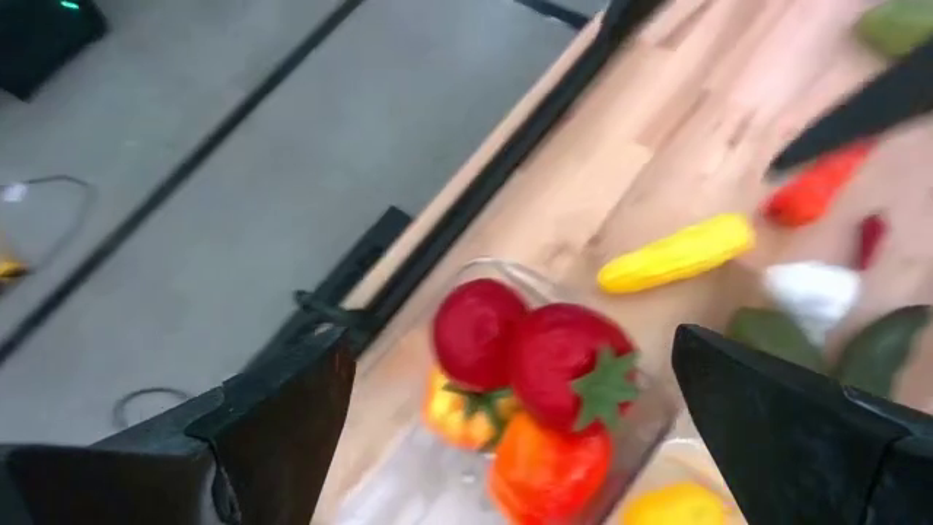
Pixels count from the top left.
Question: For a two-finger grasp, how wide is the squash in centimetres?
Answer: About 3.7 centimetres

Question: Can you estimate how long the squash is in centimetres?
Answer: About 12.0 centimetres

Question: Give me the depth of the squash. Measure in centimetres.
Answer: About 36.0 centimetres

